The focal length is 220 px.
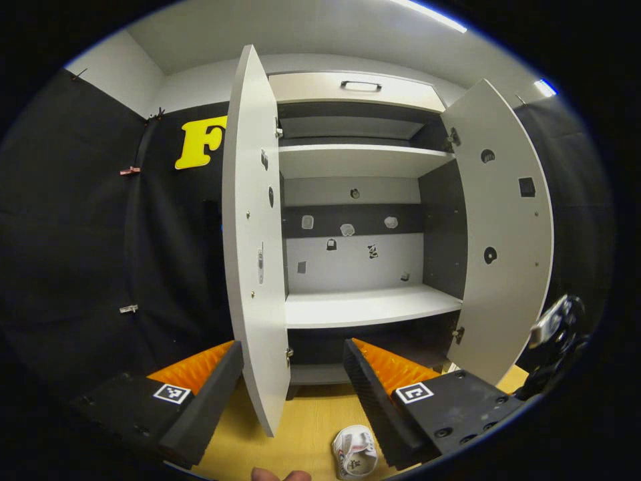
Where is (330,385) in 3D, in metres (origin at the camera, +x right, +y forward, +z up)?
(0.051, 0.534, -0.520)

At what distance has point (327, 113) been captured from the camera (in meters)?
0.508

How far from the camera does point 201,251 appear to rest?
0.793 m

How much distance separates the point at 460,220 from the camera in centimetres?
48.4

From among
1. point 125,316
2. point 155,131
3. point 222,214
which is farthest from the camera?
point 155,131

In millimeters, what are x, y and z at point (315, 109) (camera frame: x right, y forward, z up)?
(-1, 483, 408)

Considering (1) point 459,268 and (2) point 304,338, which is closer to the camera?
(1) point 459,268

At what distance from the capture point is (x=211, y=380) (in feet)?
0.258

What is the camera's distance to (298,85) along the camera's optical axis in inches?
16.83

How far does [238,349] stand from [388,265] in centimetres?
66.3

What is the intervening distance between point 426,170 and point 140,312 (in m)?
1.326

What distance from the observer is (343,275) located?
0.712 metres

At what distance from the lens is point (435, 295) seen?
21.71 inches

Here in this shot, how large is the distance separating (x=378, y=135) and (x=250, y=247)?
706mm

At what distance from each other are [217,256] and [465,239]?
2.892ft

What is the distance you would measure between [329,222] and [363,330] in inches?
17.77

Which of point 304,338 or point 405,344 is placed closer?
point 405,344

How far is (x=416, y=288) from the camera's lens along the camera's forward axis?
2.127 ft

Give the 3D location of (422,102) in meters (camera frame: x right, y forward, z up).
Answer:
(0.313, 0.437, 0.444)

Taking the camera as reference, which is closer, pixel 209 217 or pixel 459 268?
pixel 459 268

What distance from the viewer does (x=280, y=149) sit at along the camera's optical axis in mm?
469

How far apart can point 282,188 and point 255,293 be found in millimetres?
473

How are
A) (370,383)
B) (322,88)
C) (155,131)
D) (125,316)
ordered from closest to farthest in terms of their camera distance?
(370,383) < (322,88) < (125,316) < (155,131)
